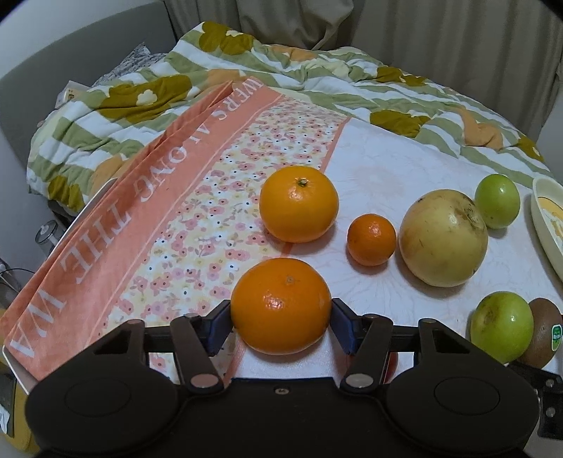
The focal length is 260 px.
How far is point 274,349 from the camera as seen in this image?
0.130 meters

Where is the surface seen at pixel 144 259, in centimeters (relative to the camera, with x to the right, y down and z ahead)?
(-11.4, 1.1, 19.6)

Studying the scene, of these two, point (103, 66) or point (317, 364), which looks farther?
point (103, 66)

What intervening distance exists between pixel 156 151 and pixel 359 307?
0.245 meters

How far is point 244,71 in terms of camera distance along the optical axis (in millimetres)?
740

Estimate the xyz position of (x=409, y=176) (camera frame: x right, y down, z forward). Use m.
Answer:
(0.135, -0.074, 0.248)

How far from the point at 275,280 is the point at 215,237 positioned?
9.4cm

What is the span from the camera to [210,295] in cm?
18.0

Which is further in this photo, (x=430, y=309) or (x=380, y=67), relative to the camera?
(x=380, y=67)

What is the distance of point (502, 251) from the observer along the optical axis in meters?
0.196

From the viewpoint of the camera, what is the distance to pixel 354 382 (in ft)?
0.200

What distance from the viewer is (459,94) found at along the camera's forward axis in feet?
2.786

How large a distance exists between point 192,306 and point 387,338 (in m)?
0.136

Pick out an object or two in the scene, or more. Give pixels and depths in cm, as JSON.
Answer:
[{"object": "floral cloth", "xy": [196, 225], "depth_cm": 21.4}, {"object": "small mandarin", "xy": [371, 240], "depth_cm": 17.0}, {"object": "rumpled quilt", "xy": [218, 70], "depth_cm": 73.7}]

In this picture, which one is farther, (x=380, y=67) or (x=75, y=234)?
(x=380, y=67)

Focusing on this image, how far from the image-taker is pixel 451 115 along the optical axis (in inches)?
24.08

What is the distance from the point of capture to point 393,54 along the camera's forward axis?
98.0cm

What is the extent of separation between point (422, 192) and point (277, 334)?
0.680 feet
